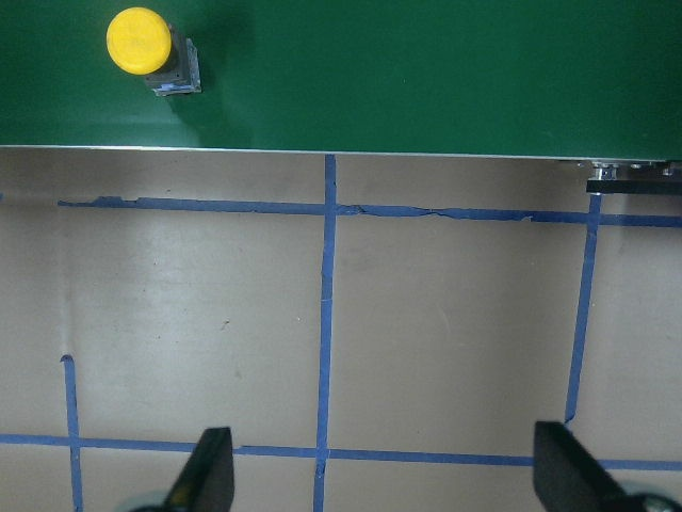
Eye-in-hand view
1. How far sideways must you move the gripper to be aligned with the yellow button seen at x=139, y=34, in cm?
Roughly 13.7 centimetres left.
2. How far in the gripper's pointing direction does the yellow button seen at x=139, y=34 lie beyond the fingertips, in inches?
6.4 inches ahead.
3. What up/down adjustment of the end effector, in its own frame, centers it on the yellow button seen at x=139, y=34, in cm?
It's 17.6 centimetres up.
